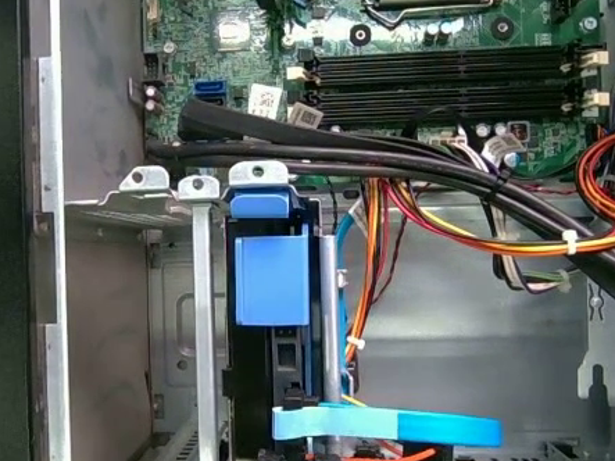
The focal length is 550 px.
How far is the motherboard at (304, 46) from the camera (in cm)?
29.1
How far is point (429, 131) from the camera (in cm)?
29.0
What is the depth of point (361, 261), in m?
0.313
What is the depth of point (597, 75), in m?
0.276
